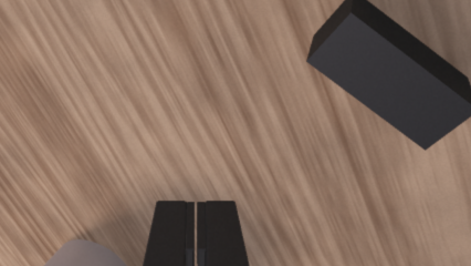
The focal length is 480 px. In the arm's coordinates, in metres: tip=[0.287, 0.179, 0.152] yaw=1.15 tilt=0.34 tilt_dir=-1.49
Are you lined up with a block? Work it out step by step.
Block: pixel (391, 72)
Where the gripper would land: (266, 57)
Error right in the picture ≈ 0.052 m
Error up in the picture ≈ 0.014 m (measured parallel to the ground, though from here the point appears below the landing spot)
Picture right, in the arm's axes = (cos(yaw), sin(yaw)) = (cos(1.15), sin(1.15)) = (0.408, 0.913)
Picture up, in the arm's axes = (-sin(yaw), cos(yaw)) = (-0.913, 0.408)
Move = error right · picture right + error up · picture up = 0.052 · (0.408, 0.913) + 0.014 · (-0.913, 0.408) = (0.008, 0.053) m
New position = tip + move = (0.287, 0.179) + (0.008, 0.053) = (0.295, 0.232) m
Length of the move = √(0.008² + 0.053²) = 0.054 m
Lined up (within 0.02 m)? 0.054 ≥ 0.02, so no
